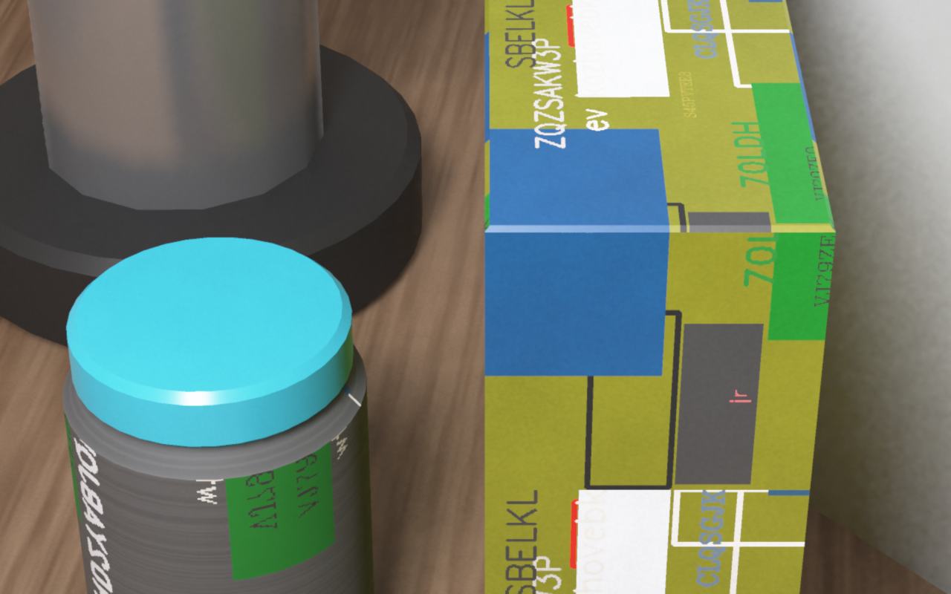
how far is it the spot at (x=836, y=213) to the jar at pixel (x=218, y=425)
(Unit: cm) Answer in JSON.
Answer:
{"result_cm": 17.0}
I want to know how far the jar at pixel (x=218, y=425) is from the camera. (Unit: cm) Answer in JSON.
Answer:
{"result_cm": 50.3}
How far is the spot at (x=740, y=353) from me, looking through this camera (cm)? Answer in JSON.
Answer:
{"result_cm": 38.8}
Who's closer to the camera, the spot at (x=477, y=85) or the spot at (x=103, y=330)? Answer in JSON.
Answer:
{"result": "spot at (x=103, y=330)"}
